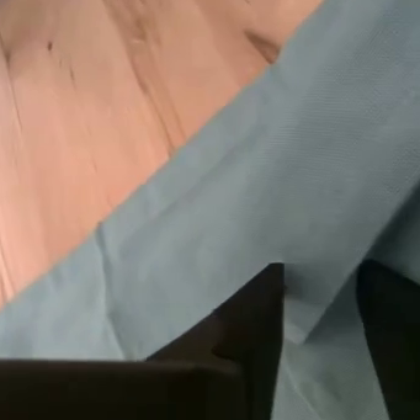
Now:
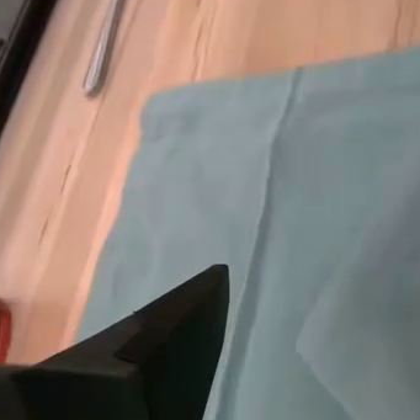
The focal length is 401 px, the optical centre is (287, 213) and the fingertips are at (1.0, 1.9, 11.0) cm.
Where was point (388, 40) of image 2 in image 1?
[166, 147]
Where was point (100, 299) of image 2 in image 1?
out of view
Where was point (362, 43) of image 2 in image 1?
[146, 162]
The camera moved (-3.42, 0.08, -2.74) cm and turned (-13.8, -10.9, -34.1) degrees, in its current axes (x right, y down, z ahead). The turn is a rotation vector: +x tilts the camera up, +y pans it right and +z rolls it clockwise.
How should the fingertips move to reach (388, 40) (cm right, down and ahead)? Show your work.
In image 1: (166, 147)
Lens distortion: small
With the camera's turn undone = (166, 147) rotated by (13.8, 10.9, 34.1) degrees = (324, 11)
Parallax in x = 324 - 388 = -64 px
Pixels from centre = 324 - 287 = 37 px
Depth = (focal length * move right - pixels from centre * move ahead) / parallax = (401 * (-3.42) - 37 * (-2.74)) / (-64) = (-1371.42 - (-101.38)) / (-64) = -1270.04 / (-64) = 19.8 cm
Right of the camera = (x - centre x) * depth / focal length = (388 - 287) * 19.8 / 401 = 5.0 cm
Down from the camera = (y - centre y) * depth / focal length = (40 - 213) * 19.8 / 401 = -8.5 cm
Offset = (right, down, depth) - fingertips = (5.0, -8.5, 19.8) - (1.0, 1.9, 11.0) = (4.0, -10.4, 8.8) cm
Between the fingers? no
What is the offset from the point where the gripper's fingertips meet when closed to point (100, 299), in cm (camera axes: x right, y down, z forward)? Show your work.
In image 1: out of view, so can't triangulate
Depth: about 23.0 cm
Right of the camera: about -10.9 cm
Down from the camera: about 5.0 cm
Offset = (right, down, depth) - fingertips = (-10.9, 5.0, 23.0) - (1.0, 1.9, 11.0) = (-11.9, 3.1, 12.0) cm
Between the fingers? no
